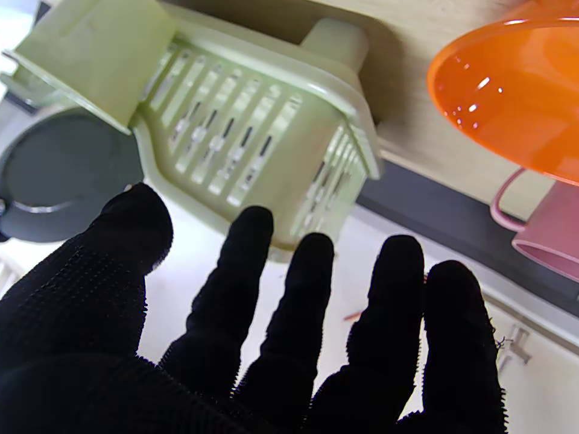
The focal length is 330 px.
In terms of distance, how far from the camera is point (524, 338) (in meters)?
0.53

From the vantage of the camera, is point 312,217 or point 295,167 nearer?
point 295,167

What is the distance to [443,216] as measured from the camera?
1.956 ft

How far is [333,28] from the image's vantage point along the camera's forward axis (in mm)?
270

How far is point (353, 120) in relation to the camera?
273mm

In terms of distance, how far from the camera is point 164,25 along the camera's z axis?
28.2 cm

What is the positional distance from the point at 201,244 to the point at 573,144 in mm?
687

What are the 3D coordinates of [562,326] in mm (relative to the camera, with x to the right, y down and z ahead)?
(406, 164, 519)

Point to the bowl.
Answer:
(544,90)

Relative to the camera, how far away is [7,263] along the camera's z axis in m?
0.95

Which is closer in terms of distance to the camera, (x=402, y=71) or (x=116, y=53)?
(x=116, y=53)

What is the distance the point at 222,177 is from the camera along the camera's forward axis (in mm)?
264

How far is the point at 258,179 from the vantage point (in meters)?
0.26

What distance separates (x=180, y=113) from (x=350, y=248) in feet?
1.49

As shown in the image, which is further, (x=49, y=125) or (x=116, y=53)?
(x=49, y=125)

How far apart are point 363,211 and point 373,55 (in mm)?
399

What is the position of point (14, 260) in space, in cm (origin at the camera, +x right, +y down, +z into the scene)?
(-84.7, 13.4, 94.1)

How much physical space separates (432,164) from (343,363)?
38.5 centimetres
